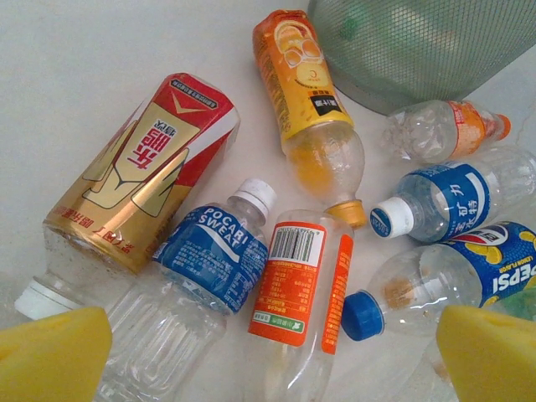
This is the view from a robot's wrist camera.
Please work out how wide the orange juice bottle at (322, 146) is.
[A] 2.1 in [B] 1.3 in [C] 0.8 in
A

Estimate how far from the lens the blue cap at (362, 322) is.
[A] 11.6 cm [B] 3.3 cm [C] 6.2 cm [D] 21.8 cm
D

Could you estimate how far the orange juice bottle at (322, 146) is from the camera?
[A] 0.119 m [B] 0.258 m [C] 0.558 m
B

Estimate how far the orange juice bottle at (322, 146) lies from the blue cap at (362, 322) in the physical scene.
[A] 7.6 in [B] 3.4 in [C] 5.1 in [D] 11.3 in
C

